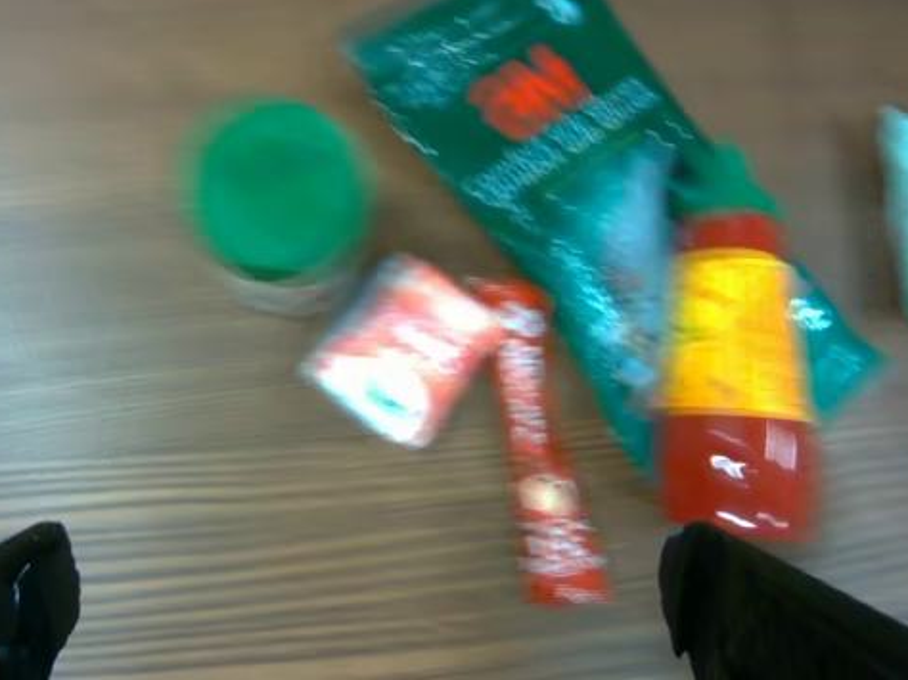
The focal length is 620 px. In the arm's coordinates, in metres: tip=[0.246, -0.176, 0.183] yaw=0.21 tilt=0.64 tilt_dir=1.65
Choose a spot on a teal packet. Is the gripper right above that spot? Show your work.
Teal packet: at (516, 85)
Spot straight below the gripper: (333, 483)
Error right in the image ≈ 0.086 m
Error up in the image ≈ 0.196 m
Image right, in the arm's axes = (cos(yaw), sin(yaw)) = (cos(0.21), sin(0.21)) = (0.978, 0.208)
Image up, in the arm's axes = (-sin(yaw), cos(yaw)) = (-0.208, 0.978)
Move = error right × image right + error up × image up = 0.086 × (0.978, 0.208) + 0.196 × (-0.208, 0.978) = (0.043, 0.210) m
Goal = tip + move = (0.246, -0.176) + (0.043, 0.210) = (0.289, 0.034) m
Distance to move = √(0.043² + 0.210²) = 0.214 m
Lined up (within 0.02 m)? 0.214 ≥ 0.02, so no
